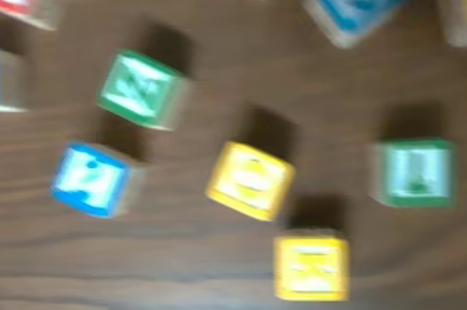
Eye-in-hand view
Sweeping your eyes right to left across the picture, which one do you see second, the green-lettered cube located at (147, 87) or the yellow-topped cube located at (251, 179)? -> the green-lettered cube
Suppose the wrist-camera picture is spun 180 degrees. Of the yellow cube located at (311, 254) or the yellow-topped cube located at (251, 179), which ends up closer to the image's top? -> the yellow cube
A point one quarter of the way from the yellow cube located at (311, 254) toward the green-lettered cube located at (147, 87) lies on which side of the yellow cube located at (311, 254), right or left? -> left
